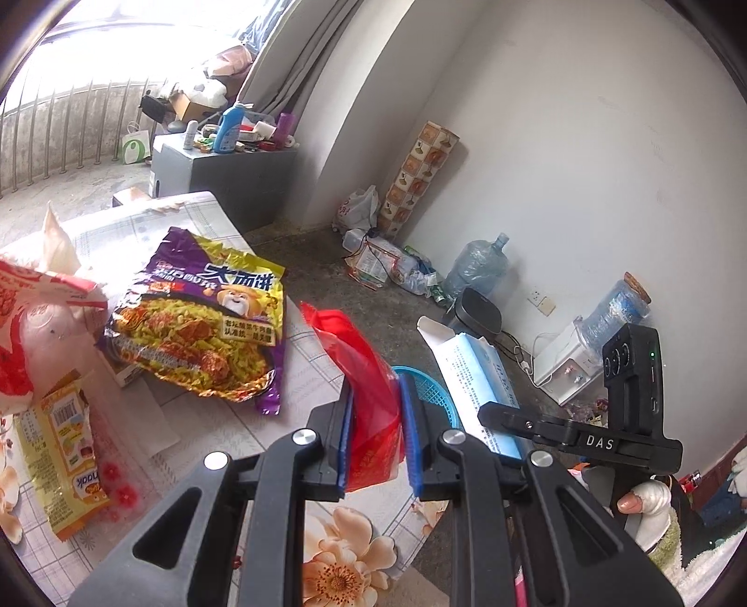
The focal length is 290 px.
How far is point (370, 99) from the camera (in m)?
1.052
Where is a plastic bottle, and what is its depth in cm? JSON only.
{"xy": [481, 264], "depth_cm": 135.2}
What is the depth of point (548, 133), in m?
1.077
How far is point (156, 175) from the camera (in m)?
0.798
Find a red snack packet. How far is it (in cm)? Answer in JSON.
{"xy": [377, 449], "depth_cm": 9.7}
